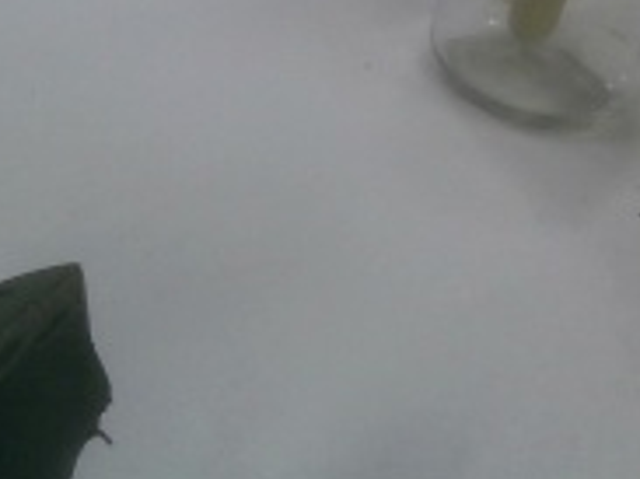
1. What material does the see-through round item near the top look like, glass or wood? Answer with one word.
Glass
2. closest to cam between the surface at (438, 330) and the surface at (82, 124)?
the surface at (438, 330)
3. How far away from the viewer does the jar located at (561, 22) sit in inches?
9.7in
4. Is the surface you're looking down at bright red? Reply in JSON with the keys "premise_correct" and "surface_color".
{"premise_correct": false, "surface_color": "light grey"}
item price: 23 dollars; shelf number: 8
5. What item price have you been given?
The item price is 23 dollars.
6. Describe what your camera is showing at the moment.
A blurry view of a plain pale grey surface, with part of a clear, rounded transparent object at the top right and a dark greenish shape at the lower left edge.
